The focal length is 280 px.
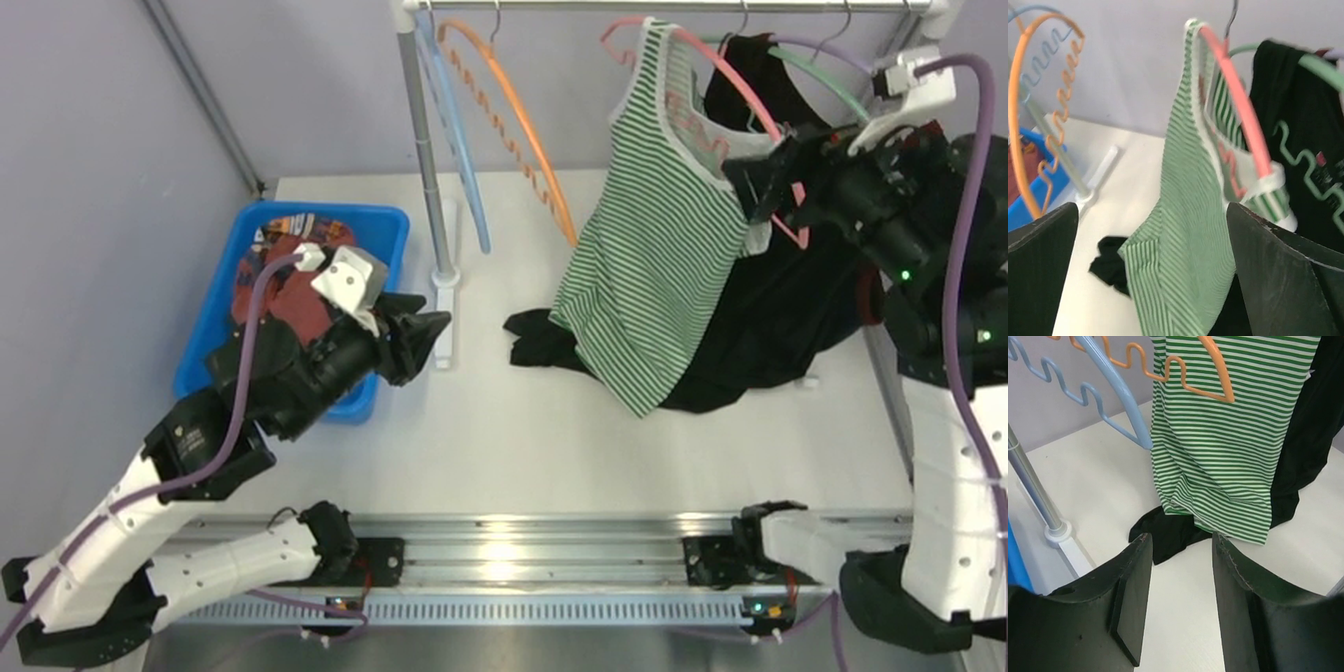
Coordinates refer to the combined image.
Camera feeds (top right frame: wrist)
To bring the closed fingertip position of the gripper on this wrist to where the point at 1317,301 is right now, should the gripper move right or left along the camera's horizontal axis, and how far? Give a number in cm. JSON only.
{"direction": "right", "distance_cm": 4.8}

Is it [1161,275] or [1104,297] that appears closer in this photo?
[1161,275]

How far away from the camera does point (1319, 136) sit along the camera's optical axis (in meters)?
0.275

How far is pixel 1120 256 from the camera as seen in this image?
58.3 cm

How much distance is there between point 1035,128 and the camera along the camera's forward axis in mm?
976

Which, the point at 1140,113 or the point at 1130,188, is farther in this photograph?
the point at 1140,113

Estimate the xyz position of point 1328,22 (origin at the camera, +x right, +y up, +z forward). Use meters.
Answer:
(0.259, 0.248, 0.481)

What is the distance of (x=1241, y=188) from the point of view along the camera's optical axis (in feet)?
0.977

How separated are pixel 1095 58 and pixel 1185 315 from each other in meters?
0.656

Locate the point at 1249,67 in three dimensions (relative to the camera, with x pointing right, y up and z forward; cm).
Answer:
(15.7, 21.6, 59.4)

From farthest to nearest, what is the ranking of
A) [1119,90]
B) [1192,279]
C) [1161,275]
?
[1119,90] → [1161,275] → [1192,279]

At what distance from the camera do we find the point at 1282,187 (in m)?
0.210

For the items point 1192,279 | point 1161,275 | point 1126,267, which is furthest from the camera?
point 1126,267

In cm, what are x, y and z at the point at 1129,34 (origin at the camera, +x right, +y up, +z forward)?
(-11.0, 31.4, 63.9)

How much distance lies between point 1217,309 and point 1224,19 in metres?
0.517

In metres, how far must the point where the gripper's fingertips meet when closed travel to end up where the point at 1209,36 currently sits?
0.206

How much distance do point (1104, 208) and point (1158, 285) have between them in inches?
11.22

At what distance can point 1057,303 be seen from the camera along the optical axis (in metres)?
0.115

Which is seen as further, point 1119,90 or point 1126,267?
point 1119,90

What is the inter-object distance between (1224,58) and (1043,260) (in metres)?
0.225

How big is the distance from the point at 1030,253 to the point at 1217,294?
0.338 m

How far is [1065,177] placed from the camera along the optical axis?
769 millimetres

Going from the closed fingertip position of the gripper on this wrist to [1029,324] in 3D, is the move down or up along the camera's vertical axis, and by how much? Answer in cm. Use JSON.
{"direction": "down", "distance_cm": 3.2}

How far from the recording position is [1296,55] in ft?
0.841

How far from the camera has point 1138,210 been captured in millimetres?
717

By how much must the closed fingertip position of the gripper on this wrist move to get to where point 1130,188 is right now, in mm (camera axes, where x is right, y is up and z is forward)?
(-114, -37, 616)

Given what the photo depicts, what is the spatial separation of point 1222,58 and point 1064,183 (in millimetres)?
652
